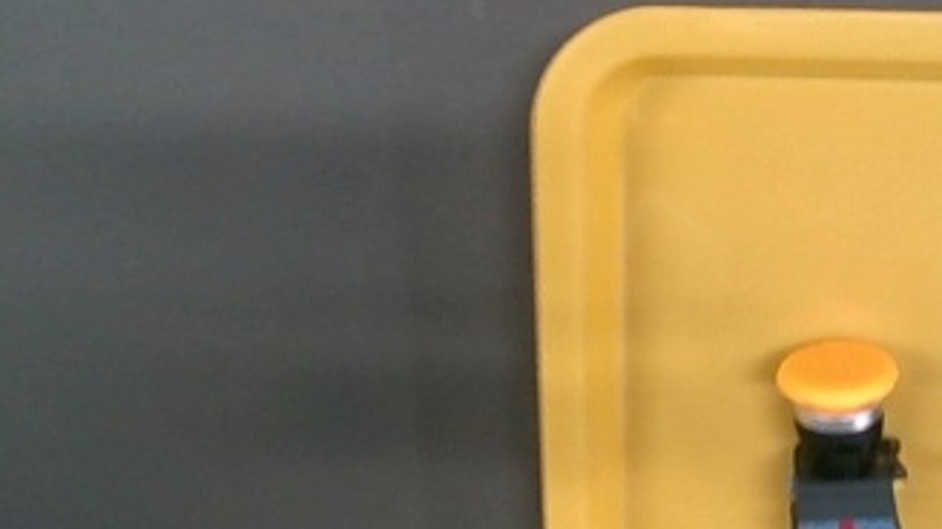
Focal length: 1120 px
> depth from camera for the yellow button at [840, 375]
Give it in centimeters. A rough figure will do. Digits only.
36
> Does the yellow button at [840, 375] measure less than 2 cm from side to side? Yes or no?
no
